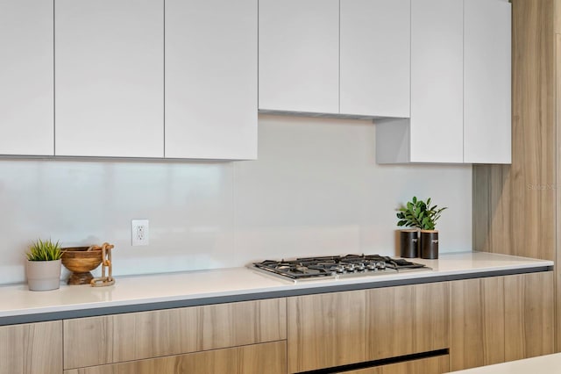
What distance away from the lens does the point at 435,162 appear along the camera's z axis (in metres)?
2.93

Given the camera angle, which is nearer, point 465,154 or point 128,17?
point 128,17

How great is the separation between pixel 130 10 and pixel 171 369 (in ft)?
4.62

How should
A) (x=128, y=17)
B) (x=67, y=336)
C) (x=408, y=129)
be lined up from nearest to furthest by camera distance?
1. (x=67, y=336)
2. (x=128, y=17)
3. (x=408, y=129)

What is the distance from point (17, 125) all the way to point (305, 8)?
1355 millimetres

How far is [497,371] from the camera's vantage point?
1326 mm

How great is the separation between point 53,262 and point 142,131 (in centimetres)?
62

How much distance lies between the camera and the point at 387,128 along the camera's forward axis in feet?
9.86

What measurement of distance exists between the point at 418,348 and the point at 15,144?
1924mm

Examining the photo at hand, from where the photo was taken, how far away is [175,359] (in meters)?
2.03

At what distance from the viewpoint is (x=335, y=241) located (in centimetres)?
300

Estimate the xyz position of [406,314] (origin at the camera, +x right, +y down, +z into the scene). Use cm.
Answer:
(57, 58, 250)

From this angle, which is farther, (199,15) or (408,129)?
(408,129)

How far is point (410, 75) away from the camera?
282cm

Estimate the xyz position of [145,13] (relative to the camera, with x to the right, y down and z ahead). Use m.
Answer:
(-0.55, -0.71, 2.23)

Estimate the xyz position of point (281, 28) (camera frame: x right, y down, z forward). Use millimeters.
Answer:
(6, -724, 2504)

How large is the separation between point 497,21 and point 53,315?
2.73 meters

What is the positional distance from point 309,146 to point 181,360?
4.43 ft

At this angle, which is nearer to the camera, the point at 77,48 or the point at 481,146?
the point at 77,48

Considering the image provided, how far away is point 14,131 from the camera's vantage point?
2.02m

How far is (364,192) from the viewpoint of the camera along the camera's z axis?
10.1ft

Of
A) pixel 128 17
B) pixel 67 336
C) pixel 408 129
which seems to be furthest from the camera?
pixel 408 129

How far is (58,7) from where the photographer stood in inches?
81.9
